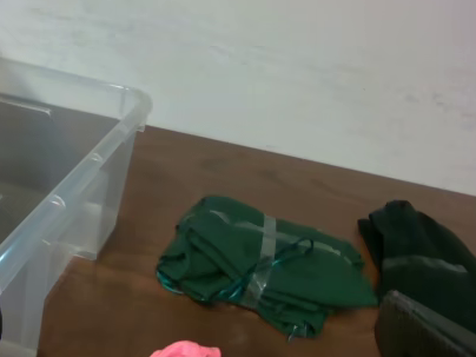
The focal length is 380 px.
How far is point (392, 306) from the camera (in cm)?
8.8
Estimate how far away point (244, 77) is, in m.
0.571
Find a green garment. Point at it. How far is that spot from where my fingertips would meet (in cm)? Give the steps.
Where the fingertips would meet: at (186, 321), depth: about 9.5 cm
Green garment: at (212, 259), depth: about 31.4 cm
Ahead = object depth - fingertip depth = 31.4 - 9.5 = 21.9 cm
Right of the fingertips: about 2.1 cm
Down from the fingertips: about 3.0 cm
Total distance = sqrt(ahead^2 + right^2 + down^2) = sqrt(21.9^2 + 2.1^2 + 3.0^2) = 22.2 cm
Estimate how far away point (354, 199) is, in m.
0.537
